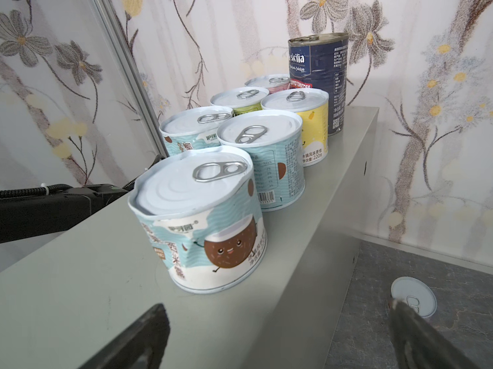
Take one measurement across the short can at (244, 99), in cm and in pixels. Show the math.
True size ≈ 6.3 cm
Edges: (220, 105), (268, 94)
Apparent size = √((268 − 220)² + (105 − 94)²) = 49 px
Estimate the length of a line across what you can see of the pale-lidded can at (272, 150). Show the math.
True size ≈ 9.3 cm
Edges: (249, 112), (300, 195)
Apparent size = √((300 − 249)² + (195 − 112)²) = 97 px
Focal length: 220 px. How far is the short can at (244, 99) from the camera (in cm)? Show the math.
Depth = focal length × true size ÷ apparent size = 220 × 6.3 ÷ 49 = 28.3 cm
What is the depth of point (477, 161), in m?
0.45
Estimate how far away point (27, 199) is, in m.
0.32
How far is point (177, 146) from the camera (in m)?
0.21
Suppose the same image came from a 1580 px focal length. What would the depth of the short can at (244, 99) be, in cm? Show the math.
Depth = focal length × true size ÷ apparent size = 1580 × 6.3 ÷ 49 = 203.1 cm
